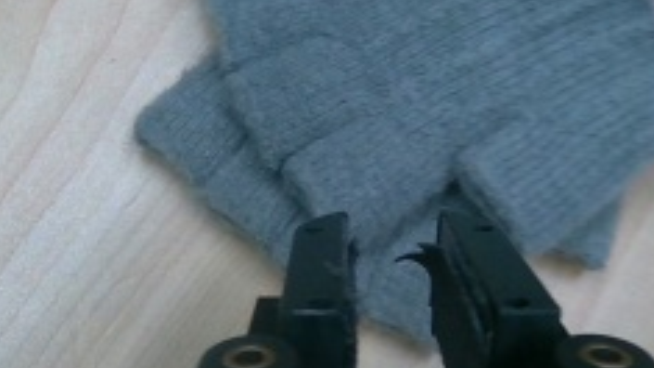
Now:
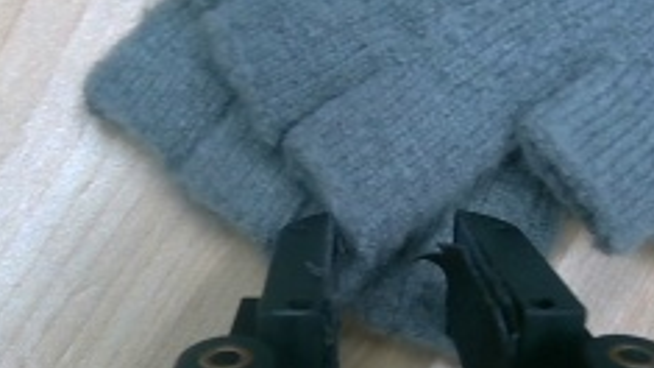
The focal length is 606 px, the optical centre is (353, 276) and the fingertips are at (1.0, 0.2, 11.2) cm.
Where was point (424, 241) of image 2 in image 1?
[388, 246]
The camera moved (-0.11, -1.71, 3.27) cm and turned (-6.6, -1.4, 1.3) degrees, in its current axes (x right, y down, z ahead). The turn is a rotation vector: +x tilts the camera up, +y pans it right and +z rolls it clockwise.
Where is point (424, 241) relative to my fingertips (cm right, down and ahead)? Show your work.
In image 1: (388, 246)
Lens distortion: small
With the camera's turn undone = (388, 246) rotated by (6.6, 1.4, -1.3) degrees = (402, 174)
Disparity in y = 174 − 241 = -67 px
Pixels from centre = 174 − 276 = -102 px
Depth = (focal length × move down − pixels from centre × move ahead) / disparity = (606 × (-1.71) − (-102) × 3.27) / (-67) = (-1036.26 − (-333.54)) / (-67) = -702.72 / (-67) = 10.5 cm
Right of the camera = (x − centre x) × depth / focal length = (424 − 353) × 10.5 / 606 = 1.2 cm
Down from the camera = (y − centre y) × depth / focal length = (241 − 276) × 10.5 / 606 = -0.6 cm
From the fingertips = (right, down, depth) − fingertips = (1.2, -0.6, 10.5) − (1.0, 0.2, 11.2) = (0.2, -0.8, -0.7) cm
Between the fingers? yes
